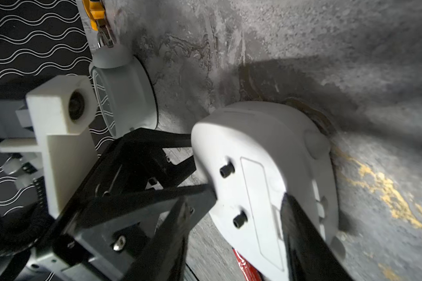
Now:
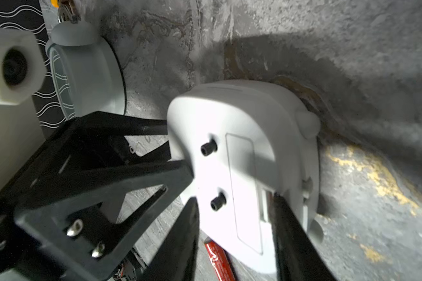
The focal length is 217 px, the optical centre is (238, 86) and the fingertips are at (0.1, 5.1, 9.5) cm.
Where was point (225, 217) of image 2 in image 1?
[247, 235]
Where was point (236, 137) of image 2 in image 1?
[249, 161]
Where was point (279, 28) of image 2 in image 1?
[287, 54]
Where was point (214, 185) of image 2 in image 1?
[235, 203]
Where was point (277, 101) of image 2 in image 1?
[286, 125]
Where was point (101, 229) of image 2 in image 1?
[140, 244]
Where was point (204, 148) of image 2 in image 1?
[222, 170]
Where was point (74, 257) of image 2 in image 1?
[120, 268]
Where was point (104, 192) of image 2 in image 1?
[141, 213]
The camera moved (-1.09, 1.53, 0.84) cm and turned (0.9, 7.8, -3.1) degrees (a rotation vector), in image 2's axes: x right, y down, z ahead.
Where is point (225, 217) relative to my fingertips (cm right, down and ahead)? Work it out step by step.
Same point in image 1: (247, 235)
Lens distortion: small, but non-square pixels can throw off triangulation
Estimated depth: about 12.3 cm
Right of the camera: about -0.7 cm
Down from the camera: about 6.9 cm
From the fingertips = (right, down, depth) - fingertips = (-0.7, 6.9, 12.3) - (0.1, 5.1, 9.5) = (-0.8, 1.8, 2.8) cm
Between the fingers? no
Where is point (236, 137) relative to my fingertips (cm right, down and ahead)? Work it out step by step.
Same point in image 1: (249, 161)
Lens distortion: small
With the camera's turn undone = (249, 161) rotated by (-0.9, -7.8, 3.1) degrees = (215, 165)
Parallax in y = 165 - 137 = 28 px
Pixels from centre = 165 - 86 = 79 px
Depth = (focal length * move down - pixels from centre * move ahead) / parallax = (217 * 1.53 - 79 * 0.84) / 28 = (332.01 - 66.36) / 28 = 265.65 / 28 = 9.5 cm
Right of the camera = (x - centre x) * depth / focal length = (236 - 238) * 9.5 / 217 = -0.1 cm
Down from the camera = (y - centre y) * depth / focal length = (137 - 86) * 9.5 / 217 = 2.2 cm
From the fingertips = (right, down, depth) - fingertips = (-0.1, 2.2, 9.5) - (0.1, 5.1, 9.5) = (-0.2, -2.9, 0.0) cm
Between the fingers? no
